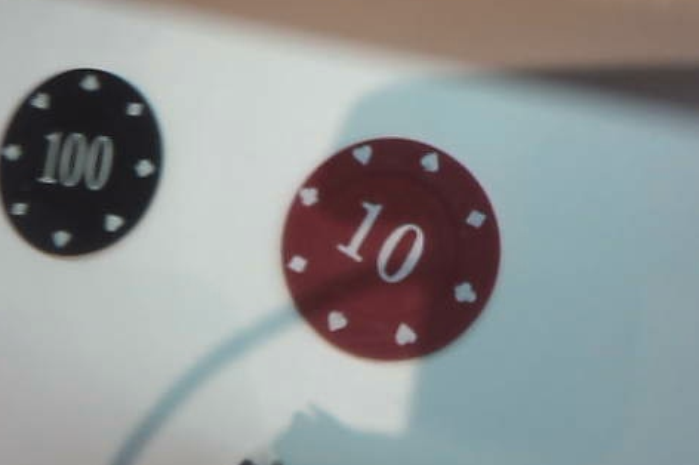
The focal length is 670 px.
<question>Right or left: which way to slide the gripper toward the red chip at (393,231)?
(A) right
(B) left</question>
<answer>A</answer>
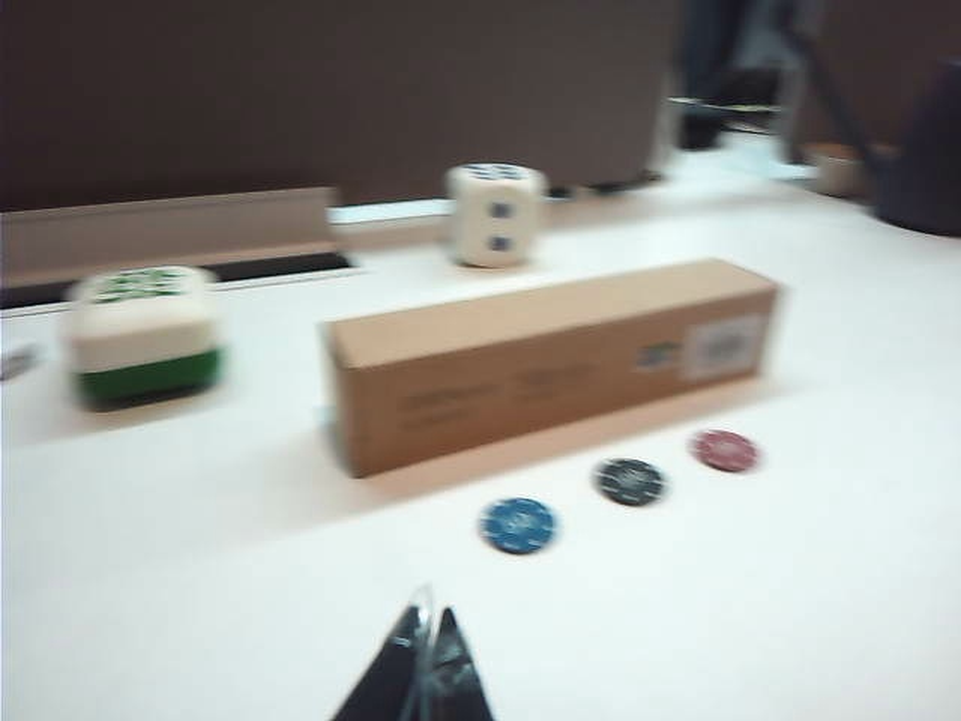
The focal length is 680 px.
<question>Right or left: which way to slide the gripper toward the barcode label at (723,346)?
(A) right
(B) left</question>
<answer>A</answer>
